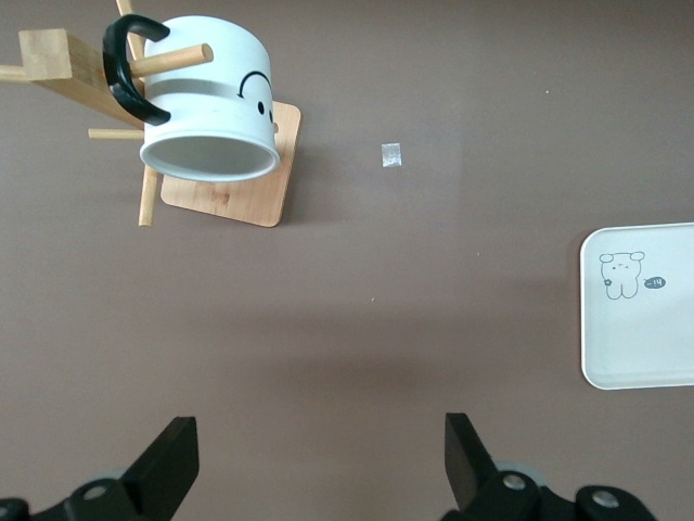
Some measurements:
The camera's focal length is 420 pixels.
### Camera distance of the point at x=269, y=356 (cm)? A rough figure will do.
58cm.

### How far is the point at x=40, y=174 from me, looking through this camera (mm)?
568mm.

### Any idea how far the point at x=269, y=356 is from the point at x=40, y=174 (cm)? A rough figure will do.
40cm.

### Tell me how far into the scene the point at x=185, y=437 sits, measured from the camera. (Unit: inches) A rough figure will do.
6in.

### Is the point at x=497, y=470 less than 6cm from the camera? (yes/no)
No.

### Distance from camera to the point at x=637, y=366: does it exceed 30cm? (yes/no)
Yes.

